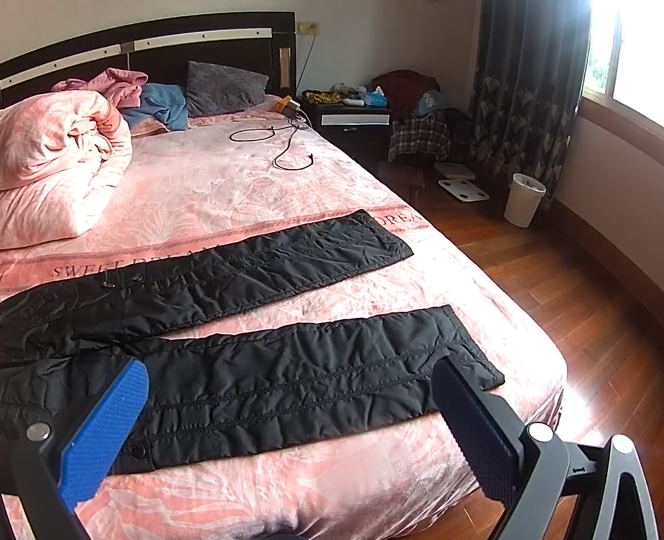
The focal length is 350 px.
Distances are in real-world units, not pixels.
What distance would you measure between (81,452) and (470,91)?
3.12 meters

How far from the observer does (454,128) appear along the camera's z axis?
242.1 cm

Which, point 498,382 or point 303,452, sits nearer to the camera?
point 303,452

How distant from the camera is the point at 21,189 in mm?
601

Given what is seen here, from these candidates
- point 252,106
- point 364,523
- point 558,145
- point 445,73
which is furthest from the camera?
point 445,73

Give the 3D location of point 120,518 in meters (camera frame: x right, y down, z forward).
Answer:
(-0.244, 0.308, 0.278)

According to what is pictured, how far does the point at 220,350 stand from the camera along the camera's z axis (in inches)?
19.68

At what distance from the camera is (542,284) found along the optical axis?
151.5 cm

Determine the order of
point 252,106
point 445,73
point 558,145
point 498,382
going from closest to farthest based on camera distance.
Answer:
point 498,382 → point 252,106 → point 558,145 → point 445,73

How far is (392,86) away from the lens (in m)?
1.99

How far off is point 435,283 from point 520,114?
206.9cm

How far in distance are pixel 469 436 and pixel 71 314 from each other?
63.4cm

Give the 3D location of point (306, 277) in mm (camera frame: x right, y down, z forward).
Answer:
(-49, 14, 655)

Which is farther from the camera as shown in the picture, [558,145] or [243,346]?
[558,145]

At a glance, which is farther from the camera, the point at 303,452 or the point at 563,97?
the point at 563,97

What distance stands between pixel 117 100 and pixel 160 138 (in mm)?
327

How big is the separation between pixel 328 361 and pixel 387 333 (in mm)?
118

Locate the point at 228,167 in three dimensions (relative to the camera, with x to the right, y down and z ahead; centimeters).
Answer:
(-33.5, -33.8, 106.4)

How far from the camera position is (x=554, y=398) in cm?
54.8

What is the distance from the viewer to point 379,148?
6.816 ft

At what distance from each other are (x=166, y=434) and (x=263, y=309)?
278mm

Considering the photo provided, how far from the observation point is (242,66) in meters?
1.69

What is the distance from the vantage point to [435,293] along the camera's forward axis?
0.68m
